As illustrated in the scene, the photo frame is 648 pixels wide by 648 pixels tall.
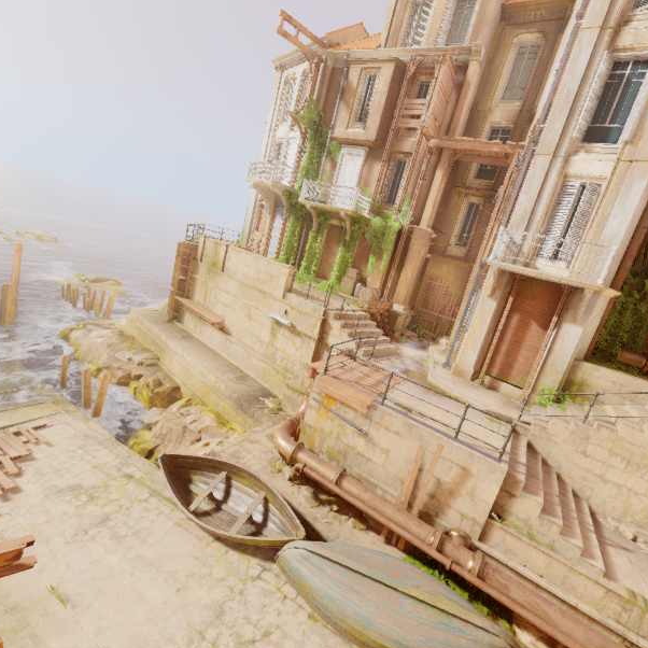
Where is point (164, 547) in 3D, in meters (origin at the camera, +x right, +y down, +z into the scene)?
(-3.99, 5.59, 8.68)

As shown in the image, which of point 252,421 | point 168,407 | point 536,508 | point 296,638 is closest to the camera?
point 296,638

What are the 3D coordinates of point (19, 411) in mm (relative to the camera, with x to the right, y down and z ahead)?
(-12633, 3646, 14569)

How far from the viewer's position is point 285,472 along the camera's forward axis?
10676mm

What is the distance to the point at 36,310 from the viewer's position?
2798 cm

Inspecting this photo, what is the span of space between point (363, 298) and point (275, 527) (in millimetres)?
11122

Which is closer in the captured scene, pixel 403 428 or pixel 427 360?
pixel 403 428

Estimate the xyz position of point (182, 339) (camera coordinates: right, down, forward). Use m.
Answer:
(-7.91, 0.87, 19.45)

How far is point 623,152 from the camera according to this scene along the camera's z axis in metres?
10.6

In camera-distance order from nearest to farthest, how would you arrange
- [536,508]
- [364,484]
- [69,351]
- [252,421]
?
[536,508]
[364,484]
[252,421]
[69,351]

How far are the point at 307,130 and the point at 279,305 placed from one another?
11.9m

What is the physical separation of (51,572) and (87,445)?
6.01m

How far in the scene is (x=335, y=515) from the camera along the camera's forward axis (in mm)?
9621

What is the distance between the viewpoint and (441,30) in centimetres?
1684

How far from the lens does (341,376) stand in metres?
10.0

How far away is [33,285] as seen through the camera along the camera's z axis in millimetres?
32738

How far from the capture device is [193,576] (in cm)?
797

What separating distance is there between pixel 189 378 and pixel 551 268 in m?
16.2

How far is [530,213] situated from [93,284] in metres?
38.2

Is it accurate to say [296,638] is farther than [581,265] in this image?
No

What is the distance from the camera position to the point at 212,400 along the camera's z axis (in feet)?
52.0

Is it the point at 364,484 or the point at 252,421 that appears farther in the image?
the point at 252,421

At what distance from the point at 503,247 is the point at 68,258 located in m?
54.9
